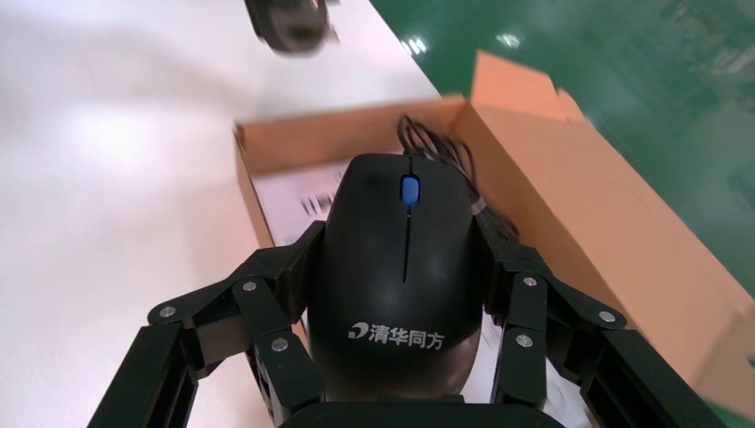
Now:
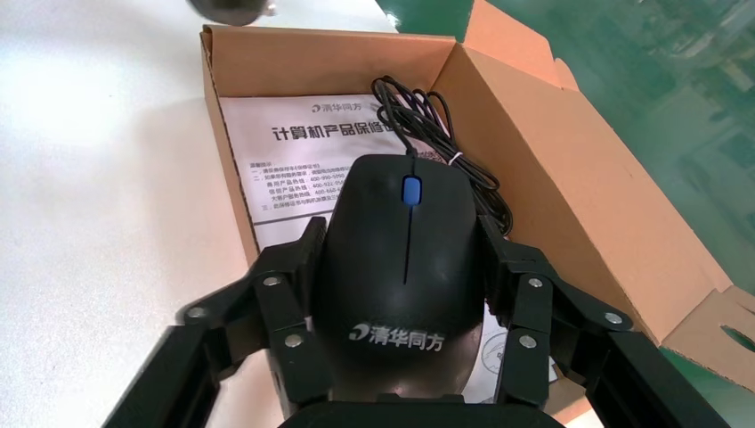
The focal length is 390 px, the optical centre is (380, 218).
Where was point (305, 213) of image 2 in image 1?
hidden
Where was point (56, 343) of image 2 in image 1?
hidden
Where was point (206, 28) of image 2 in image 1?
[238, 126]
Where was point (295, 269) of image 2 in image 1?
on the gripper
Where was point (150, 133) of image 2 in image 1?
[193, 212]
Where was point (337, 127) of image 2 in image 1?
hidden
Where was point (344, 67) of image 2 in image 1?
[363, 135]
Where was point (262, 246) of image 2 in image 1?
hidden
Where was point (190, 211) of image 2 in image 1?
hidden
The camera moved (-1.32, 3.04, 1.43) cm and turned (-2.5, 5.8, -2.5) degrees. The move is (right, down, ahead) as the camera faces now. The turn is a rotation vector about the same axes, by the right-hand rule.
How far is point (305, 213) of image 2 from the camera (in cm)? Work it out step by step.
In image 1: hidden, so can't triangulate
Depth ≈ 23.2 cm
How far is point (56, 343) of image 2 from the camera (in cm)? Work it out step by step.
In image 1: hidden, so can't triangulate
Depth ≈ 16.1 cm
